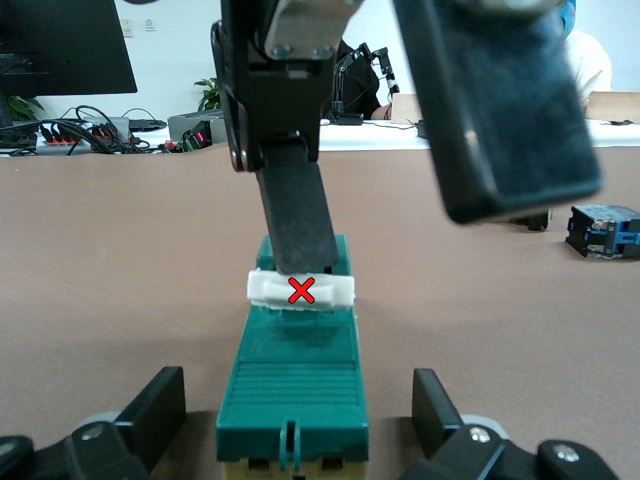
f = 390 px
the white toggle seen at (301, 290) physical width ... 1.4 centimetres
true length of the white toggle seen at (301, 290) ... 4.2 centimetres
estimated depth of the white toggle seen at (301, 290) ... 14.5 centimetres
